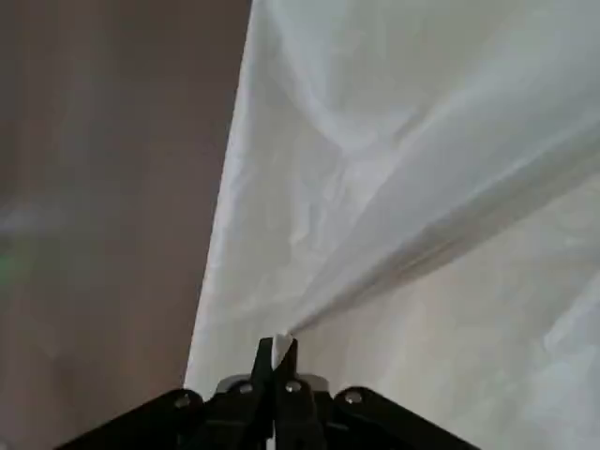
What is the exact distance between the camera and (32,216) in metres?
0.579

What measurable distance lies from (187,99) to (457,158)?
26.1 centimetres

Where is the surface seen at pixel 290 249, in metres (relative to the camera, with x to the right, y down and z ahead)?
(-0.009, 0.020, 0.309)

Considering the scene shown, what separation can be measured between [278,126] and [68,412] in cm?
63.6

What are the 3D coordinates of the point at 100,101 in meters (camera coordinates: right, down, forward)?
(-0.241, -0.150, 0.433)

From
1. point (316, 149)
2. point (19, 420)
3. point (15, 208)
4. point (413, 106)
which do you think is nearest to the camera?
point (413, 106)

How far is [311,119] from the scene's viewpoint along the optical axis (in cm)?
29.0

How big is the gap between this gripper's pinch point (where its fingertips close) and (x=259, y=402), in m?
0.054

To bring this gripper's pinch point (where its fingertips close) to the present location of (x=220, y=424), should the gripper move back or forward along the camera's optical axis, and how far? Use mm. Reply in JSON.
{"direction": "back", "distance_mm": 70}

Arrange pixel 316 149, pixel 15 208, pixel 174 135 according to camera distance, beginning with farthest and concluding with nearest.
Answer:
pixel 15 208, pixel 174 135, pixel 316 149

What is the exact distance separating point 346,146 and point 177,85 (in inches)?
7.74

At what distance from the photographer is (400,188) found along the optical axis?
252mm

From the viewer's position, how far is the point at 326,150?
0.939ft

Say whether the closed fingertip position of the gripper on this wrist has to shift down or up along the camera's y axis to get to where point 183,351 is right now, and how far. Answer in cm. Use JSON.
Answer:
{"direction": "down", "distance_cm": 9.1}

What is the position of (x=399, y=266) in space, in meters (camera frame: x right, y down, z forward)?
(0.070, 0.028, 0.256)

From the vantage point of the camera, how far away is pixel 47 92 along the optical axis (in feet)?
1.619

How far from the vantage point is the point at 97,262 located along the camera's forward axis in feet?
1.616

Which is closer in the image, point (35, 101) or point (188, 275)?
point (188, 275)

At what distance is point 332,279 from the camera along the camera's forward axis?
280 millimetres

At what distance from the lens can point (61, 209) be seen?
1.726 ft

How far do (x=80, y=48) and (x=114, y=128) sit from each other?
0.112 m

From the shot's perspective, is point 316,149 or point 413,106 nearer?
point 413,106

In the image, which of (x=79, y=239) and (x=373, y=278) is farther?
(x=79, y=239)

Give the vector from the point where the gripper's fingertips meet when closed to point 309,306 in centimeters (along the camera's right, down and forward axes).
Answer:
(1.6, 1.0, 14.1)

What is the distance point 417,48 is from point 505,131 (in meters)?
0.080

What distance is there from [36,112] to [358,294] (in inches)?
21.10

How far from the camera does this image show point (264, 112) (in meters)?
0.308
